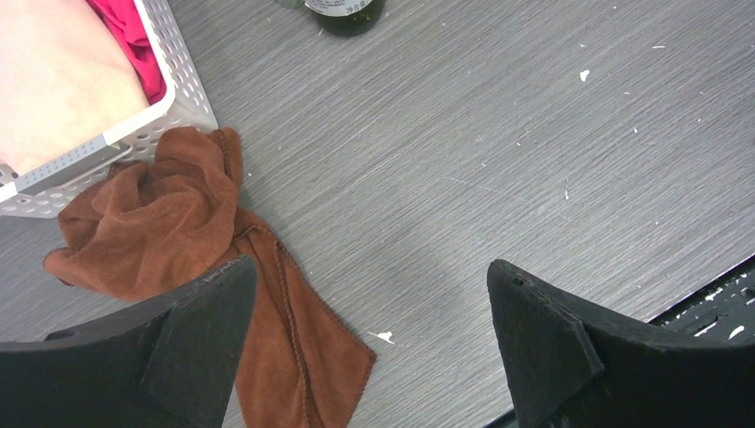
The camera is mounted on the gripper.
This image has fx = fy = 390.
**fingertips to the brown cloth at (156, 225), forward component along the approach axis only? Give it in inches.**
about 3.8 in

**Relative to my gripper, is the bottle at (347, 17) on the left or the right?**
left

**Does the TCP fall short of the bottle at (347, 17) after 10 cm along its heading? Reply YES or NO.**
YES

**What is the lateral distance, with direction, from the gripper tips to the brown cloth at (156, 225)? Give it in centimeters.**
left by 16.3 cm

